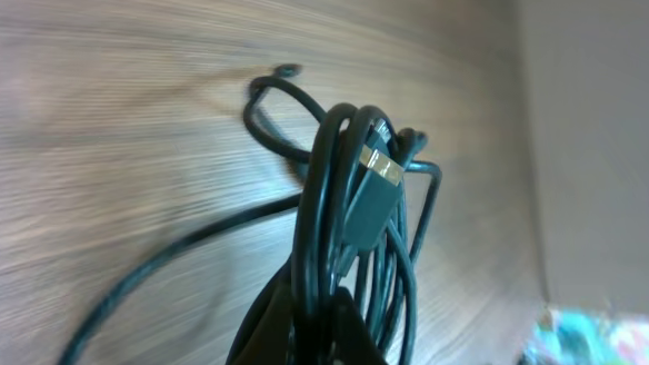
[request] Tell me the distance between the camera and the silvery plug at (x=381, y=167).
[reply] 11.5 cm.
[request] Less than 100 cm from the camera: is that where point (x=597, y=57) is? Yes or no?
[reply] Yes.
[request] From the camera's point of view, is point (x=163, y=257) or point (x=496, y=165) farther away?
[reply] Point (x=496, y=165).
